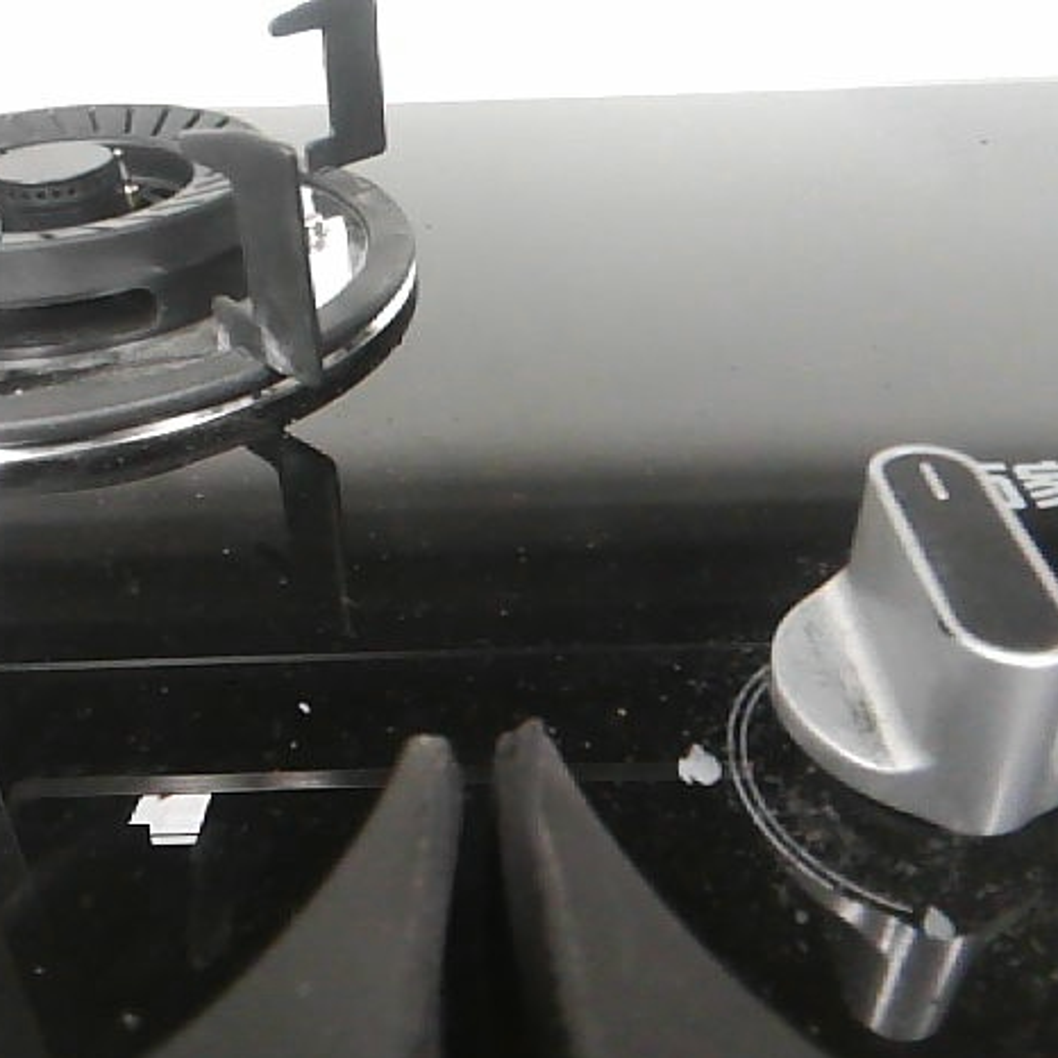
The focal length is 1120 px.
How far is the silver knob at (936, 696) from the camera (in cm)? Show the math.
Physical span ≈ 3.9 cm
Edges: (879, 799), (1027, 533)
Apparent span = √((1027 − 879)² + (799 − 533)²) = 304 px
Distance = focal length × physical span ÷ apparent span = 1120 × 3.9 ÷ 304 = 14.4 cm
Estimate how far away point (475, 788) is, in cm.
16.6
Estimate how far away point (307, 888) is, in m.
0.153
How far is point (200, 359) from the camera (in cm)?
25.9
